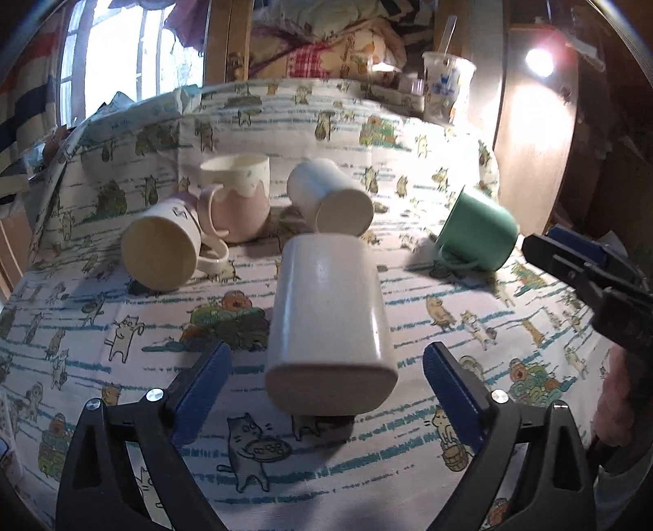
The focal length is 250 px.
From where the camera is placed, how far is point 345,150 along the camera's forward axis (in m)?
0.394

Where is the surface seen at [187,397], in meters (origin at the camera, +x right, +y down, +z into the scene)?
(-0.046, 0.041, 0.067)

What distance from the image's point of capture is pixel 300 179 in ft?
0.966

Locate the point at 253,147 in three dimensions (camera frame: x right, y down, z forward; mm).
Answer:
(-115, -201, 355)

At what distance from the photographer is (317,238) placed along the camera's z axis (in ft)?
0.544

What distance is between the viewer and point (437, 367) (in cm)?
9.1

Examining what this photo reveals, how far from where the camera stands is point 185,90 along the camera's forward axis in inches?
11.06

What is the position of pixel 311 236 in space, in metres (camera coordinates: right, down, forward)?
(-0.010, -0.025, 0.168)

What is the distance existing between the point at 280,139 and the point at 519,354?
16.93 inches

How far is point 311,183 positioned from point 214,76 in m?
0.395

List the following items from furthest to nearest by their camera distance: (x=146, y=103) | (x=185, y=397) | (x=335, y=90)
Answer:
(x=335, y=90) → (x=146, y=103) → (x=185, y=397)

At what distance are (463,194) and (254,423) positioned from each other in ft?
0.954

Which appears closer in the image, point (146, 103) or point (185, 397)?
point (185, 397)

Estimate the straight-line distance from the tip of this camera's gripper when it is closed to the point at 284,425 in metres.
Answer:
0.063

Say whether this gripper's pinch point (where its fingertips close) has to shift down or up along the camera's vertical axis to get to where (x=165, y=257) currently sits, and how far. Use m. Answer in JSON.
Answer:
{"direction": "up", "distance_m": 0.049}

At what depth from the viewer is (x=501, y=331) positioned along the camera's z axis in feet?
0.643

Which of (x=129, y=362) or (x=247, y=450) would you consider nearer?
(x=247, y=450)

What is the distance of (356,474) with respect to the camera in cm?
11.0

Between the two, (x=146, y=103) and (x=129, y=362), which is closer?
(x=129, y=362)

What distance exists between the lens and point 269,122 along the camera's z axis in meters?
0.342

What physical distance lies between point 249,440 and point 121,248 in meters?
0.193

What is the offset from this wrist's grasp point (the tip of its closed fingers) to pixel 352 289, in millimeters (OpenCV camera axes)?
(14, -26, 1)

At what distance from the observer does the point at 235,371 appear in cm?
15.6

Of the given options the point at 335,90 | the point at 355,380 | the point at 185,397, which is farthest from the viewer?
the point at 335,90

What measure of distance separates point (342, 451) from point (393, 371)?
0.069m

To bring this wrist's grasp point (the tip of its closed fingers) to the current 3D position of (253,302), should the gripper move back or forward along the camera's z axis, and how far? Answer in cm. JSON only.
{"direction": "forward", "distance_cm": 8.0}
